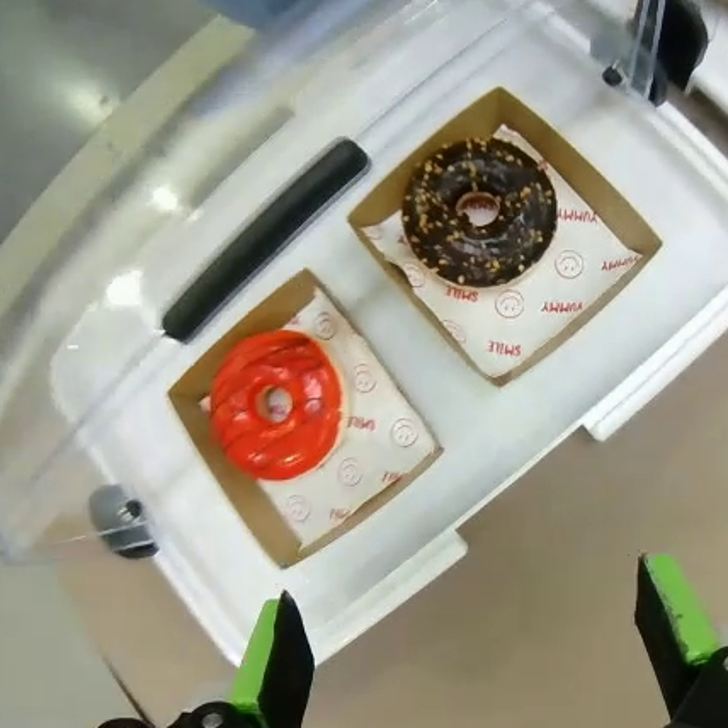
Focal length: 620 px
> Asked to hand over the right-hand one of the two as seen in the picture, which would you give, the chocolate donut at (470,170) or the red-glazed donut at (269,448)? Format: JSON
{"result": "the chocolate donut"}
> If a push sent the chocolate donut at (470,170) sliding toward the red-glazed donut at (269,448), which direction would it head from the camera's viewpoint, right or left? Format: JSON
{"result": "left"}
